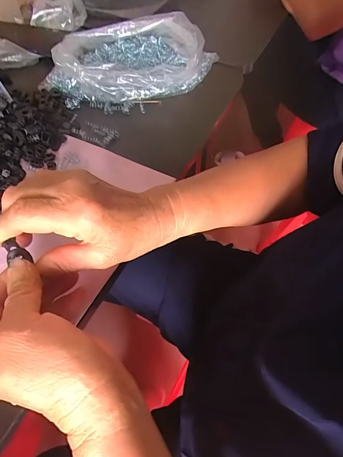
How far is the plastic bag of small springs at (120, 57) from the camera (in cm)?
43.0
